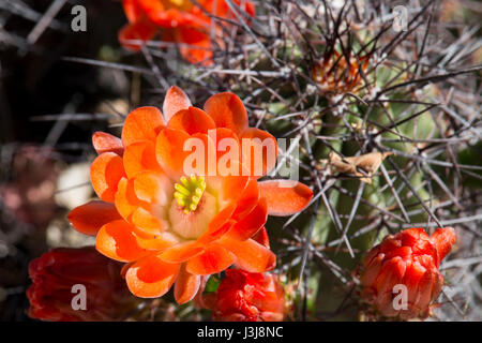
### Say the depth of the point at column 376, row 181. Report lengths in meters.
Relative to the camera, the point at column 376, row 181 sits at a depth of 0.216 meters.

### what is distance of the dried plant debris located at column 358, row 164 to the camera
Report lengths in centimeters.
Seen from the camera, the dried plant debris located at column 358, row 164 lies at a depth of 20.4 centimeters.

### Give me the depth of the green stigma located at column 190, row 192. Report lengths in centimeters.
From the viewpoint of this photo, the green stigma located at column 190, row 192 is 19.9 centimeters away.

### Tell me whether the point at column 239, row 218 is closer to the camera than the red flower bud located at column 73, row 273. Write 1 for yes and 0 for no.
1

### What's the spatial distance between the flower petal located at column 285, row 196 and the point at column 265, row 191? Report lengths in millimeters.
From the flower petal located at column 285, row 196 to the point at column 265, row 191 it is 5 millimeters.

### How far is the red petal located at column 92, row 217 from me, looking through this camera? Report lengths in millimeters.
In camera coordinates, the red petal located at column 92, row 217 has a depth of 192 millimeters.

